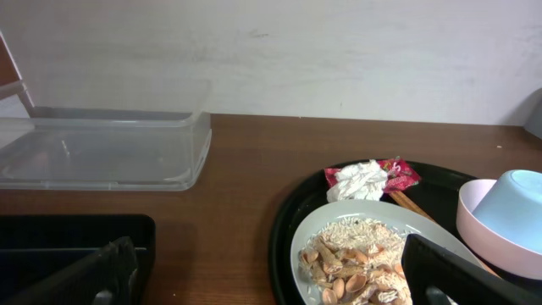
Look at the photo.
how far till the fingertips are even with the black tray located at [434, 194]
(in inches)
10.0 inches

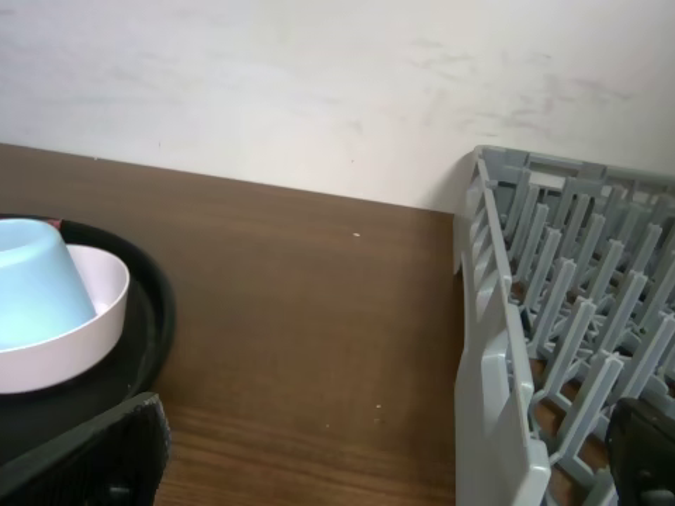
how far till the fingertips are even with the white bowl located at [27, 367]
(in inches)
5.4 inches

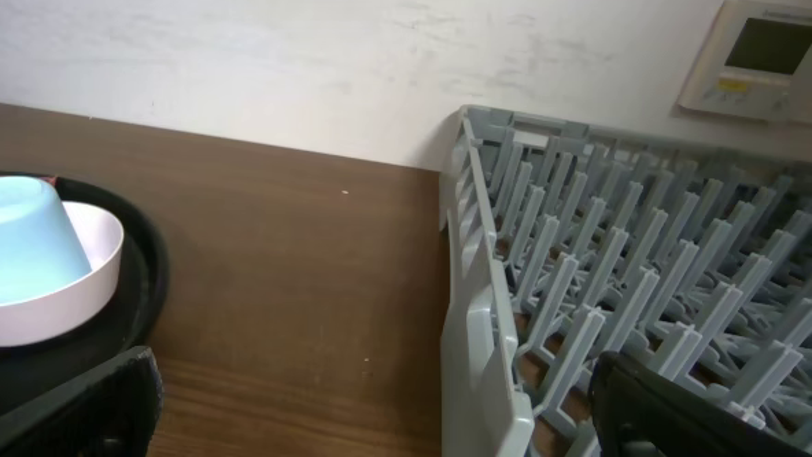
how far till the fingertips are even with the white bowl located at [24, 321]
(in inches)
5.4 inches

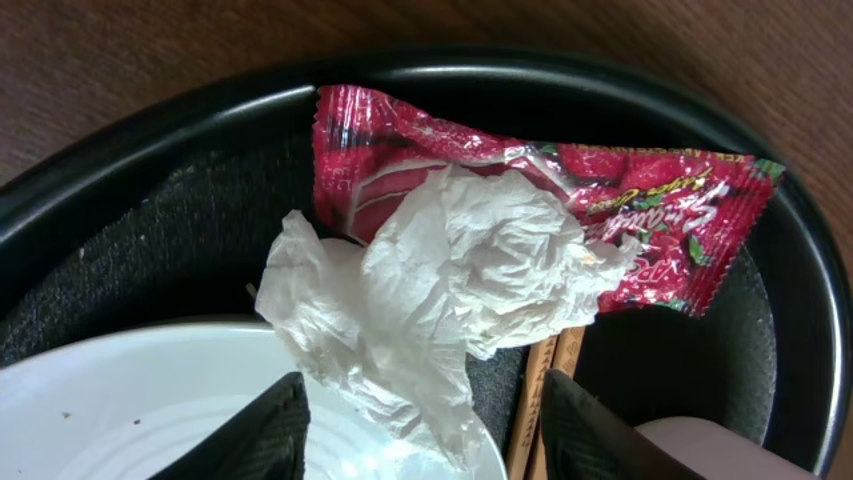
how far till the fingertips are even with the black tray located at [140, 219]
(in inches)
1.2 inches

